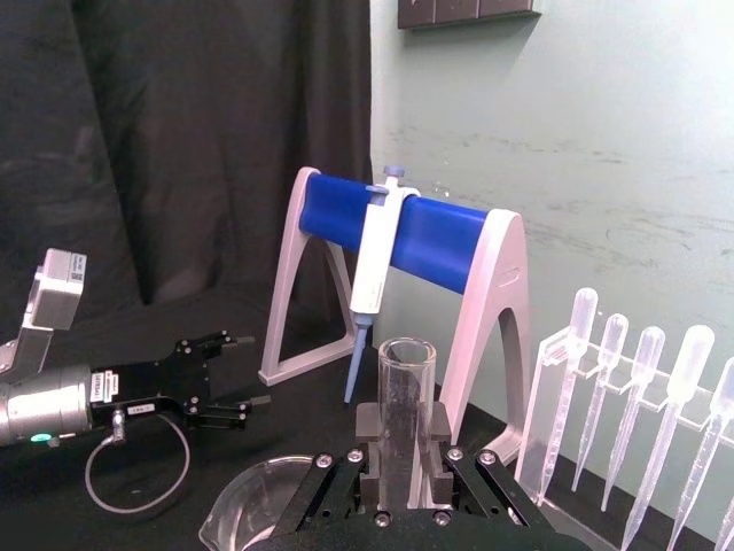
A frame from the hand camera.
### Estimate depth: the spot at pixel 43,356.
Close to 12.9 inches.

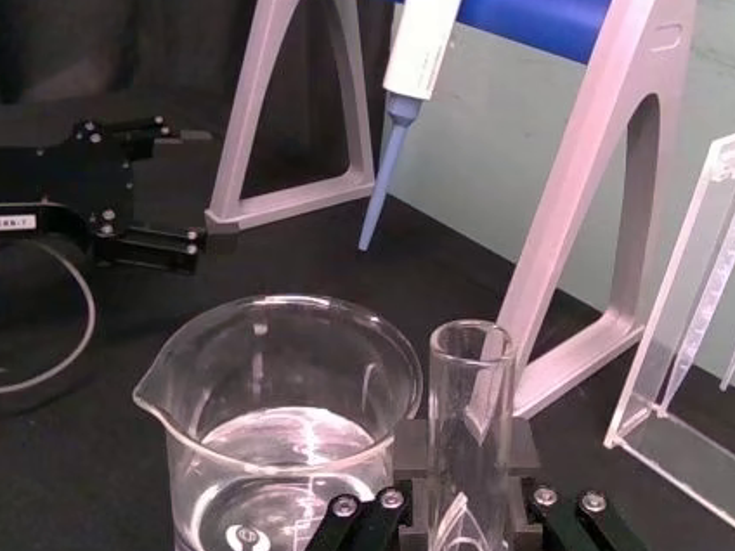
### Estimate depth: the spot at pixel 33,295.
Close to 18.5 inches.

